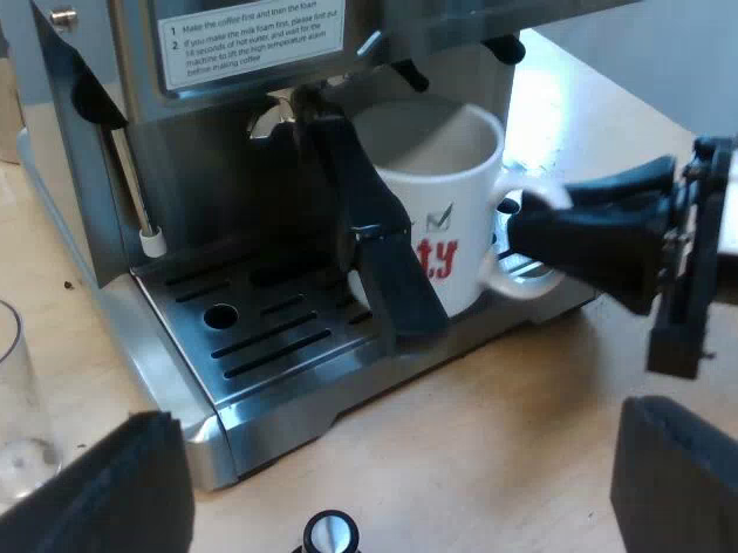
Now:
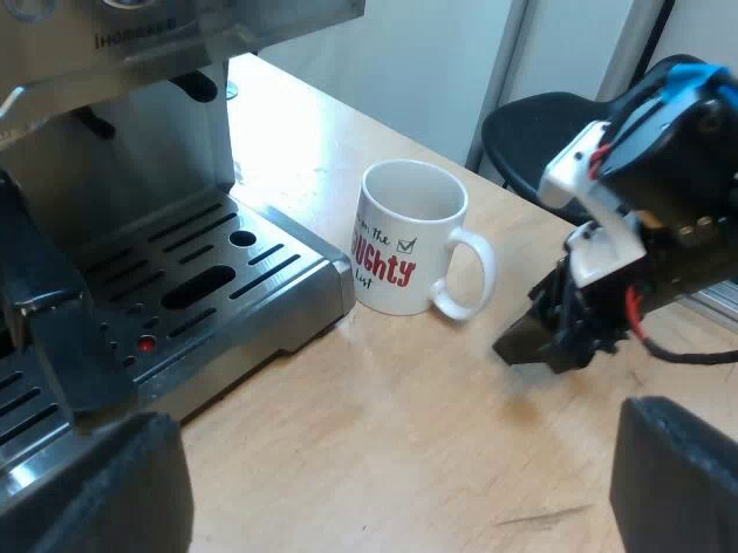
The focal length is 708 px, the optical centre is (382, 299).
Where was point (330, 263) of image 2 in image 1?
hidden
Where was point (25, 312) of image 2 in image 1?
[358, 237]
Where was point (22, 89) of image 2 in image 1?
[379, 33]
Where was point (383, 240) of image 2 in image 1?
hidden
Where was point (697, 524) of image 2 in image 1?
on the gripper
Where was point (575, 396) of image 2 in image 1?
out of view
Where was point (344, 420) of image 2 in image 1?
[581, 403]
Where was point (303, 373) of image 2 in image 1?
[544, 348]
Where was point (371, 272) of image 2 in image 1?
hidden
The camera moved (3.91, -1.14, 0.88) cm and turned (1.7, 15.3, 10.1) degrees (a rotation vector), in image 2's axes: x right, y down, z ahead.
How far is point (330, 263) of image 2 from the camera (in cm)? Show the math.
In image 1: hidden, so can't triangulate
Depth by eye ≈ 49.7 cm
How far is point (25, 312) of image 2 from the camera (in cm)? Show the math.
In image 1: (358, 237)
Lens distortion: small
Without the rotation = (358, 237) rotated by (-1.7, -15.3, -10.1) degrees = (154, 278)
Shift in x = 154 - 25 = 129 px
Pixels from centre = 154 - 382 = -228 px
Depth = (focal length · move right - pixels from centre · move ahead) / shift = (708 · 3.91 - (-228) · 0.88) / 129 = (2768.28 - (-200.64)) / 129 = 2968.92 / 129 = 23.0 cm
